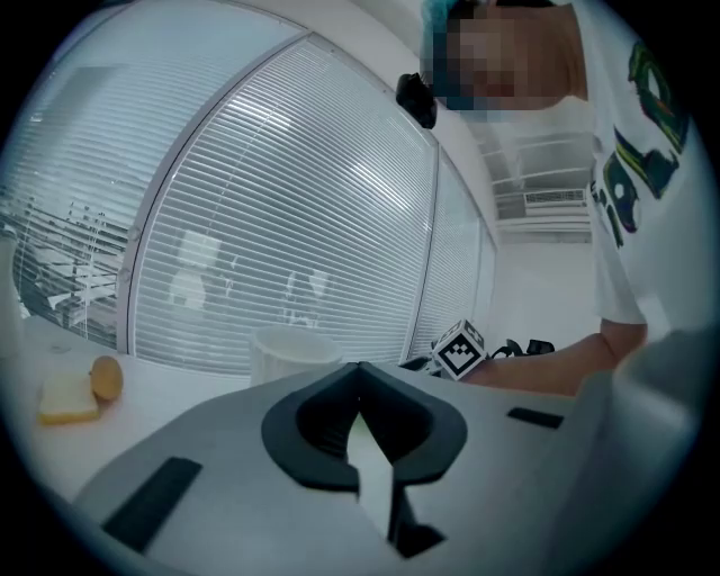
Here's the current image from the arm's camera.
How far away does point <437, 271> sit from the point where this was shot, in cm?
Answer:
95.6 centimetres
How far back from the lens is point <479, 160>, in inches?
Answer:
64.3 inches
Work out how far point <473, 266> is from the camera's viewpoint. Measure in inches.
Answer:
55.1 inches
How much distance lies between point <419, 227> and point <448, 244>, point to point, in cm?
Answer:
36.0 centimetres
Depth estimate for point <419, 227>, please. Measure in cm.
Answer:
81.7 centimetres
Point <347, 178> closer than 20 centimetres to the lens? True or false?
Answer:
false
